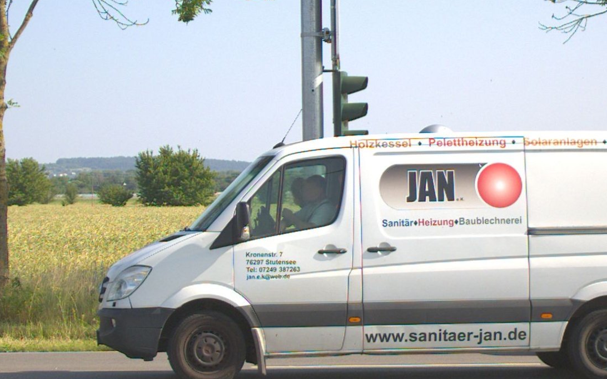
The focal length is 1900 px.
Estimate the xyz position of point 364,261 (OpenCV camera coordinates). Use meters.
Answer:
(0.55, 0.64, 17.14)

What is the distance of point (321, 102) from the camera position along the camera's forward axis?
24.5 meters

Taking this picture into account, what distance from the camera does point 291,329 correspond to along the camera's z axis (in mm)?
17070

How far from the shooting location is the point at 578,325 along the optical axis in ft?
56.6

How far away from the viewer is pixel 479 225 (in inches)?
678

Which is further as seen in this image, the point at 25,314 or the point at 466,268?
the point at 25,314

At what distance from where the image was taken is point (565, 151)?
17379 millimetres

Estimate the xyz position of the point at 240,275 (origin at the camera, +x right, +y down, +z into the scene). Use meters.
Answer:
(-0.56, 0.77, 17.10)

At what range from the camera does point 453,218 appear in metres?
17.2

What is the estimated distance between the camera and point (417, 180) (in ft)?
56.5

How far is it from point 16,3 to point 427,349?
1742 cm

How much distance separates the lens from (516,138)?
1736 cm

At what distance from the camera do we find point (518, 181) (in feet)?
56.7

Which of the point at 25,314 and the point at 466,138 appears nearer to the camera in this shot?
the point at 466,138

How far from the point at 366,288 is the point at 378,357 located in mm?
638

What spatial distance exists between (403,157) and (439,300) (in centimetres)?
133

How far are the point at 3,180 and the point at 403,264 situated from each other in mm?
17023

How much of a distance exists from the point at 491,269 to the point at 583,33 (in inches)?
673

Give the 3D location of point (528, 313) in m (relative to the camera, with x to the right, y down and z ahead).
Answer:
(2.03, 1.11, 17.19)

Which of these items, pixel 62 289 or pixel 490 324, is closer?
pixel 490 324

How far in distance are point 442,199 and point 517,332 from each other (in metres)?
1.37
